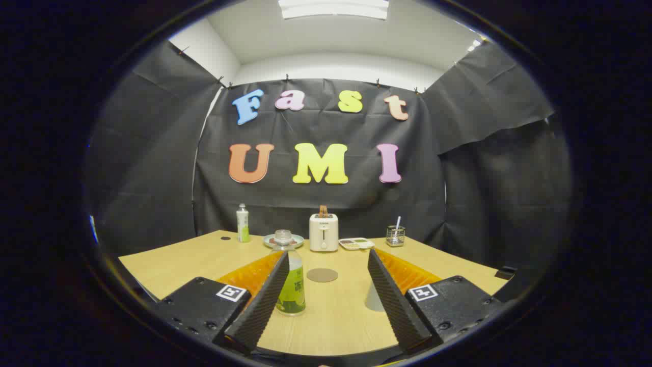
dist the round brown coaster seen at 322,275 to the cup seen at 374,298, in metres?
approximately 0.212 metres
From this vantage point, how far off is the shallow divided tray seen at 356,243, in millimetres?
approximately 707 millimetres
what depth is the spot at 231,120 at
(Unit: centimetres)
approximately 93.8 centimetres
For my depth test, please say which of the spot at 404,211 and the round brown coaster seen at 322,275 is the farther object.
the spot at 404,211
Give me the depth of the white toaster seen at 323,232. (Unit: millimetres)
approximately 638 millimetres
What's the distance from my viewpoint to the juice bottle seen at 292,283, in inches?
approximately 7.8 inches
